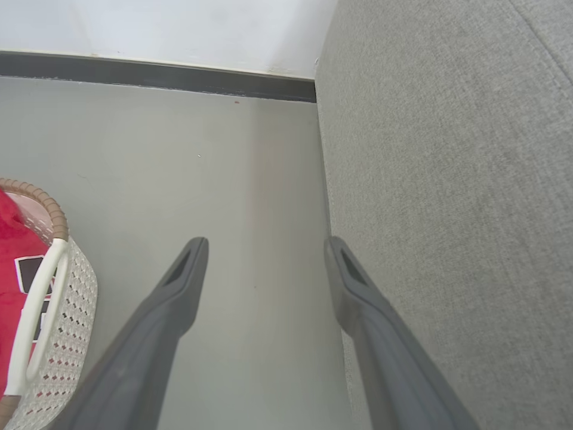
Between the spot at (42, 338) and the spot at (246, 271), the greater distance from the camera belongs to the spot at (246, 271).
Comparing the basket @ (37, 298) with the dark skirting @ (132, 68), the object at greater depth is the dark skirting.
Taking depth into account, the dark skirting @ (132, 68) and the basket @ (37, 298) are 45.3 cm apart.
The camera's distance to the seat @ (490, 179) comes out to 13.3 cm.
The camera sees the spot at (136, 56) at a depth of 48.8 cm.
